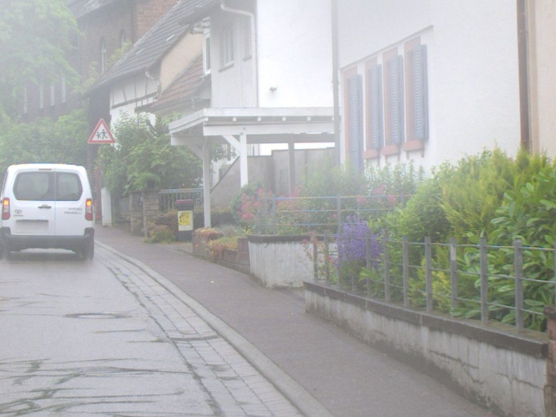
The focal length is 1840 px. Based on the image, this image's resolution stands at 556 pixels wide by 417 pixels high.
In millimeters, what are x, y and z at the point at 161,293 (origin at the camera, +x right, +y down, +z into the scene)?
(-1605, 1161, 25336)

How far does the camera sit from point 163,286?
26.8m

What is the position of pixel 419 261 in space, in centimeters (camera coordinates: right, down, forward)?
(114, 42, 1483)

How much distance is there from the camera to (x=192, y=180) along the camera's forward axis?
46009 mm

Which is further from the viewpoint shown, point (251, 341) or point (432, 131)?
point (432, 131)

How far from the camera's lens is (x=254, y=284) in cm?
2563

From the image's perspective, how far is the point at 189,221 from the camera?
41286 millimetres

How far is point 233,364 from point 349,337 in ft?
6.57

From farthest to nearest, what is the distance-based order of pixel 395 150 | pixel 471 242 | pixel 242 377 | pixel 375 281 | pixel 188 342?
pixel 395 150 > pixel 188 342 > pixel 375 281 > pixel 242 377 > pixel 471 242

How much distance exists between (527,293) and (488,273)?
111cm

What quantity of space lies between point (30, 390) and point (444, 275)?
3303 millimetres

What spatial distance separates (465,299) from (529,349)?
2.53 meters

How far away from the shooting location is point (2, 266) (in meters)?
30.9

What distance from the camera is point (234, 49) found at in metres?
50.9

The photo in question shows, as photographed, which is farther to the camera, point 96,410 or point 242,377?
point 242,377

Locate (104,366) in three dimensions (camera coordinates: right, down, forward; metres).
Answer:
(-1.44, 1.31, 15.27)

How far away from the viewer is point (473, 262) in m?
13.7

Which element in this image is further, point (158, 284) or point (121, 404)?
point (158, 284)

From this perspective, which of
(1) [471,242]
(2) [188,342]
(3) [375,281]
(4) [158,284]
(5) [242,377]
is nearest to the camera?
(1) [471,242]

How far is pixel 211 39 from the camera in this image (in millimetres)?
59051

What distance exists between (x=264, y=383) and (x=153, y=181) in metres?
28.3

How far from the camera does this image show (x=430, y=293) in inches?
565

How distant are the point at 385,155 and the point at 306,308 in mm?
10380
